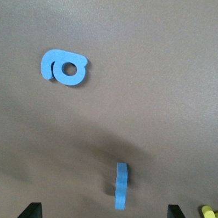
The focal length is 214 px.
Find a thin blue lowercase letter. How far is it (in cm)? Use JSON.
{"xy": [122, 186], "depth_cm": 16.8}
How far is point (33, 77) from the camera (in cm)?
16.7
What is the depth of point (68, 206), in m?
0.200
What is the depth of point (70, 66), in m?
0.163
